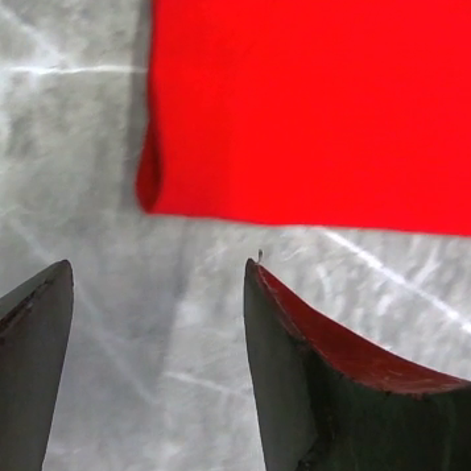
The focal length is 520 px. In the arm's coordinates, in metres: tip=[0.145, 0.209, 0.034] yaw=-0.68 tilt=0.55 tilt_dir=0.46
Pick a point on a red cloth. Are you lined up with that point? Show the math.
Red cloth: at (370, 58)
Spot straight below the gripper: (138, 236)
Error right in the image ~ 0.079 m
Error up in the image ~ 0.056 m
Image right, in the arm's axes = (cos(yaw), sin(yaw)) = (cos(-0.68), sin(-0.68)) = (0.778, -0.629)
Image up, in the arm's axes = (-sin(yaw), cos(yaw)) = (0.629, 0.778)
Move = error right * image right + error up * image up = 0.079 * (0.778, -0.629) + 0.056 * (0.629, 0.778) = (0.097, -0.006) m
New position = tip + move = (0.145, 0.209) + (0.097, -0.006) = (0.242, 0.203) m
Distance to move = sqrt(0.097**2 + (-0.006)**2) = 0.097 m
Lined up (within 0.02 m)? 0.097 >= 0.02, so no
